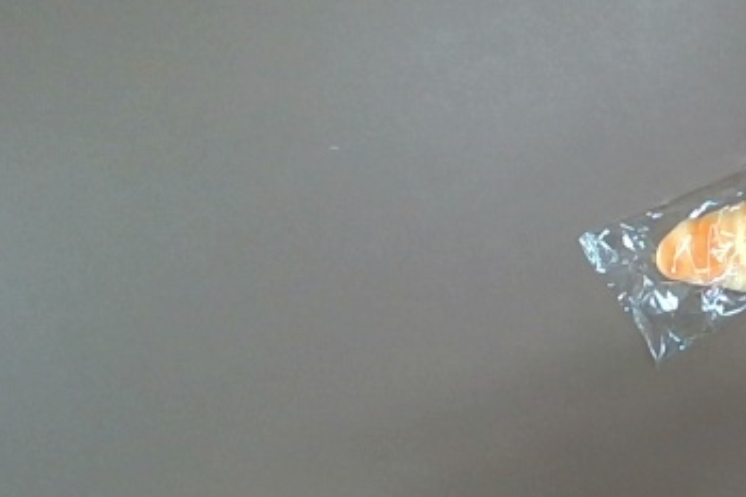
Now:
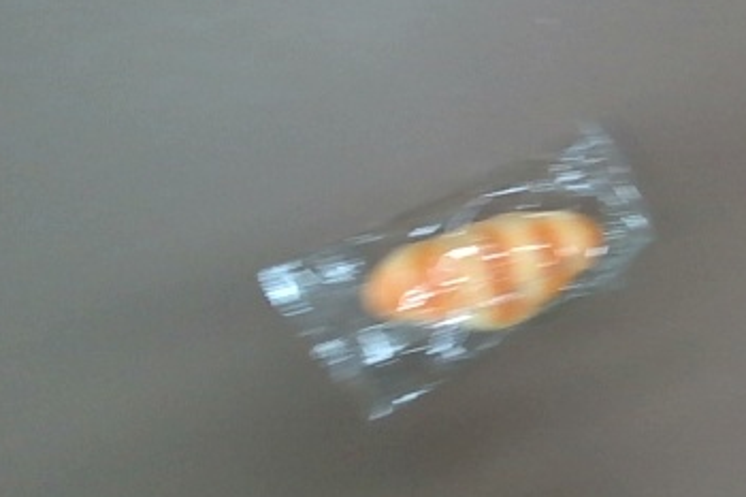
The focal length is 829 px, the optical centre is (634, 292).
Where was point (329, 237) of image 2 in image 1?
[629, 210]
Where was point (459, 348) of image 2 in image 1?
[727, 305]
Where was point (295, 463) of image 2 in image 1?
[591, 396]
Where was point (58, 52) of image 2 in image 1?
[457, 71]
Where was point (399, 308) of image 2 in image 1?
[681, 267]
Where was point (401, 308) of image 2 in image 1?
[683, 267]
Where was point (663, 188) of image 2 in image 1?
out of view
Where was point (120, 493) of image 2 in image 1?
[463, 408]
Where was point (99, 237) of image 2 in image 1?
[469, 206]
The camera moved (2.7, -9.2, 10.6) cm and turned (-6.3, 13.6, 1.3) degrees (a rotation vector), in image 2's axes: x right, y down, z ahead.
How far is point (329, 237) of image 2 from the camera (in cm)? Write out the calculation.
Same point in image 1: (629, 210)
Lens distortion: small
With the camera's turn undone = (629, 210) rotated by (6.3, -13.6, -1.3) degrees = (423, 115)
Disparity in y = 115 − 237 = -122 px
Pixels from centre = 115 − 292 = -177 px
Depth = (focal length × move down − pixels from centre × move ahead) / disparity = (829 × (-9.2) − (-177) × 10.6) / (-122) = (-7626.8 − (-1876.2)) / (-122) = -5750.6 / (-122) = 47.1 cm
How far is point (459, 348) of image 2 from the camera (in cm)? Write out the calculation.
Same point in image 1: (727, 305)
Lens distortion: small
With the camera's turn undone = (727, 305) rotated by (6.3, -13.6, -1.3) degrees = (528, 213)
Disparity in y = 213 − 348 = -135 px
Pixels from centre = 213 − 292 = -79 px
Depth = (focal length × move down − pixels from centre × move ahead) / disparity = (829 × (-9.2) − (-79) × 10.6) / (-135) = (-7626.8 − (-837.4)) / (-135) = -6789.4 / (-135) = 50.3 cm
